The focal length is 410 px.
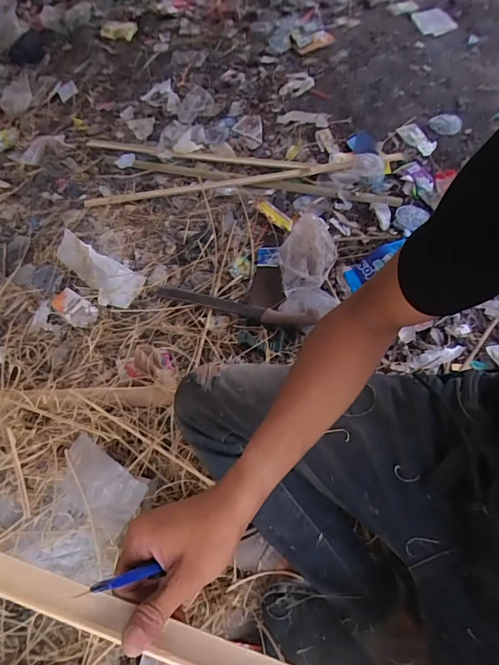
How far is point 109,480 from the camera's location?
635 mm

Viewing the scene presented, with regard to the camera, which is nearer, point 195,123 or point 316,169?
point 316,169

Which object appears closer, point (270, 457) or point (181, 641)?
point (181, 641)

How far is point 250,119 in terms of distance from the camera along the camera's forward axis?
4.228 ft

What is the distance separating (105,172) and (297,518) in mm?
1105

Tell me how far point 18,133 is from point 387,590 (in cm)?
162.2

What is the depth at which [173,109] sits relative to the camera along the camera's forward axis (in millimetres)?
1324

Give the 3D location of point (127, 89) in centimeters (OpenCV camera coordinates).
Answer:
(-42.3, -84.2, 141.3)

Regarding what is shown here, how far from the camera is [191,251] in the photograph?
103.3cm

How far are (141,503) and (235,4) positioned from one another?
1807 mm

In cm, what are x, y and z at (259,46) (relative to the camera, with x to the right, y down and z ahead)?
(3.5, -102.5, 146.4)

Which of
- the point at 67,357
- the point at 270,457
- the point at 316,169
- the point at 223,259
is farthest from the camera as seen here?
the point at 316,169

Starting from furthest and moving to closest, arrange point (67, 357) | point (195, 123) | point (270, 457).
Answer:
point (195, 123)
point (67, 357)
point (270, 457)

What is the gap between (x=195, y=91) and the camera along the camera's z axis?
1.33 m

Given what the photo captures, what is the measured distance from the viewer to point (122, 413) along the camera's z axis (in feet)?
2.48

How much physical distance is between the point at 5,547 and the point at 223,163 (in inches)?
41.65

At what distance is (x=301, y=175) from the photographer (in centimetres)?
113.2

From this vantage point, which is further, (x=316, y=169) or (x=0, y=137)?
(x=0, y=137)

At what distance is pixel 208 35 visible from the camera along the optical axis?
1512 millimetres

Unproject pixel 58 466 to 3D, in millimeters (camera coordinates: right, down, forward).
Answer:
(-325, 229, 696)

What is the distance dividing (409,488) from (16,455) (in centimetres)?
59.9

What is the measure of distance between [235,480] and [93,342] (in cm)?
63.9

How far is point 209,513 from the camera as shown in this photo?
0.34 metres
